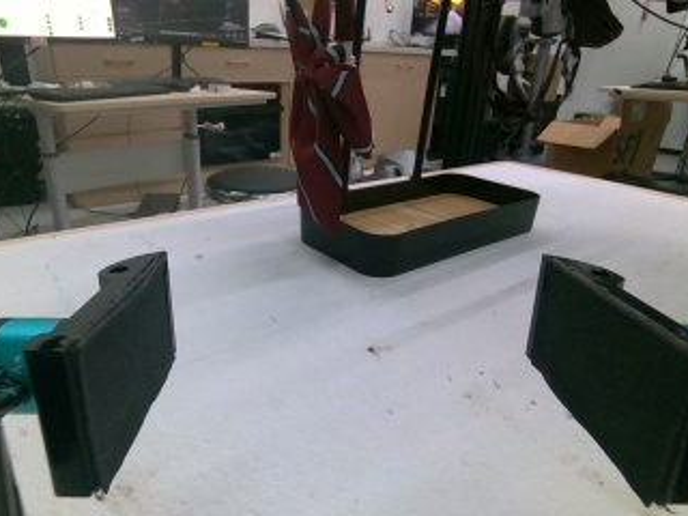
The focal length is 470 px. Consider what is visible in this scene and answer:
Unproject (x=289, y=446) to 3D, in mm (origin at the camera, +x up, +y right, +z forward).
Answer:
(-70, -21, 173)

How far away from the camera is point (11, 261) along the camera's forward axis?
30.1cm

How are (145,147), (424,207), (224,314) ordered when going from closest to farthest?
(224,314) < (424,207) < (145,147)

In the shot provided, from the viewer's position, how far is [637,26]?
367.1 cm

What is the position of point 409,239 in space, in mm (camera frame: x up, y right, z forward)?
(12, 42, 311)

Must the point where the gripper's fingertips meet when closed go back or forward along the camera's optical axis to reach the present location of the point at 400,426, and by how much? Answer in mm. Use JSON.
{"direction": "forward", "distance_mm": 74}

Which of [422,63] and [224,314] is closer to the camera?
[224,314]

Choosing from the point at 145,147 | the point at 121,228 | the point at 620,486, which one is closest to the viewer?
the point at 620,486

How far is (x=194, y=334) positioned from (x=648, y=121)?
8.270ft

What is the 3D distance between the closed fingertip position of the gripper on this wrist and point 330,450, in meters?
0.09

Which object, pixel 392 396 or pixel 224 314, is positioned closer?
pixel 392 396

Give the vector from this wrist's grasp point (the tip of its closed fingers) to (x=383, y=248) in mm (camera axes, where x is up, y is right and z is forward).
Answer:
(14, 25, 190)

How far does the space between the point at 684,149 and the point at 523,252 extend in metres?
4.05

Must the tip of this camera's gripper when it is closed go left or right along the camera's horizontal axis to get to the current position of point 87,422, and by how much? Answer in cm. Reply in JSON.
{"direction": "left", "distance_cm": 3.7}

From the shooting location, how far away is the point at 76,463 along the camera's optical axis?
6.5 centimetres

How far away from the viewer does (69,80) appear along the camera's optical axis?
6.723ft

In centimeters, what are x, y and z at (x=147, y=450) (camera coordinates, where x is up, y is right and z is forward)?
(-7.1, -7.2, 16.5)

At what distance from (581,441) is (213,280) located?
0.21 metres

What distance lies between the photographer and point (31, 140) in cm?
221.2

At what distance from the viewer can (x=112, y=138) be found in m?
2.25

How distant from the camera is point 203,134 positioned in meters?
2.74

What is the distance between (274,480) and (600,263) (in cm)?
30.1

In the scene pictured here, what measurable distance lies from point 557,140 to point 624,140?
289 mm

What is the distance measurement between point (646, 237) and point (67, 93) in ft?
4.58

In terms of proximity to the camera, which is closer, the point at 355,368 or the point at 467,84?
the point at 355,368

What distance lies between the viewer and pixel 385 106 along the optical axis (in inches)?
129.78

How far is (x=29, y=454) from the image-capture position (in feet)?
0.52
